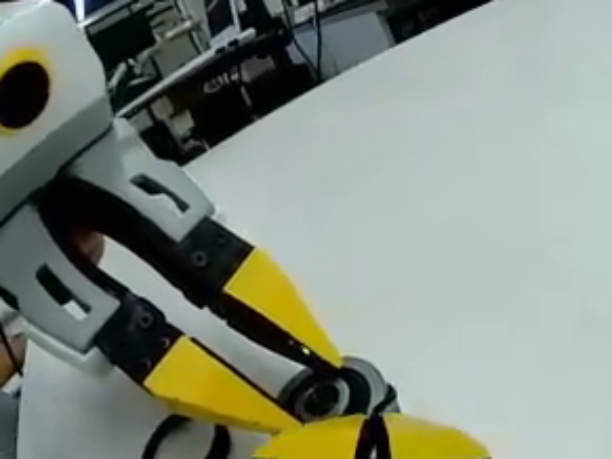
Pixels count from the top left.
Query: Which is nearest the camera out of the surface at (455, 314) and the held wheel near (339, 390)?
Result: held wheel near (339, 390)
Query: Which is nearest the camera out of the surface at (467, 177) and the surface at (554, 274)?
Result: surface at (554, 274)
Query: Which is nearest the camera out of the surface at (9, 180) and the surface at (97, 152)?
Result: surface at (9, 180)
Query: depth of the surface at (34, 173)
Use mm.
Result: 135
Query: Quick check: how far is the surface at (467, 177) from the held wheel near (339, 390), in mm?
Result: 161
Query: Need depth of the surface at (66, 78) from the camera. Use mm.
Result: 129
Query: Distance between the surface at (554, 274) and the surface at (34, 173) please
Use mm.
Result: 199
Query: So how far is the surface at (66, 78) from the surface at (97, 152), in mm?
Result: 38
